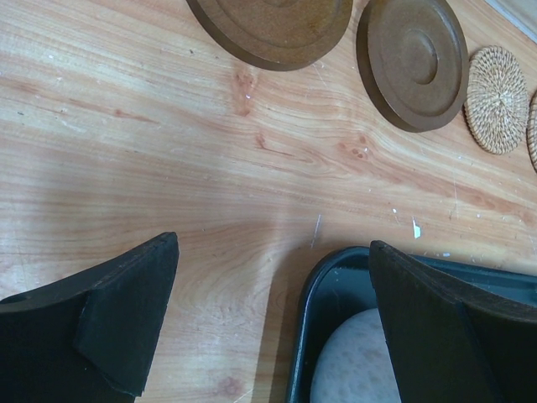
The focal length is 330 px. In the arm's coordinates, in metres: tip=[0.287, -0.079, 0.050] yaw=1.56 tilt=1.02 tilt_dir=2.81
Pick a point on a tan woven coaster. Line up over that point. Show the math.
Tan woven coaster: pixel (497, 107)
Where the gripper would land: (239, 240)
Error right in the picture ≈ 0.237 m
Error up in the picture ≈ 0.120 m
Picture right, in the arm's axes = (cos(yaw), sin(yaw)) = (cos(1.56), sin(1.56)) = (0.011, 1.000)
Picture up, in the arm's axes = (-sin(yaw), cos(yaw)) = (-1.000, 0.011)
Move = error right * picture right + error up * picture up = 0.237 * (0.011, 1.000) + 0.120 * (-1.000, 0.011) = (-0.117, 0.238) m
Goal = tip + move = (0.287, -0.079) + (-0.117, 0.238) = (0.170, 0.159) m
Distance to move = sqrt((-0.117)^2 + 0.238^2) = 0.265 m
Lined up before moving (within 0.02 m)? 0.265 >= 0.02, so no
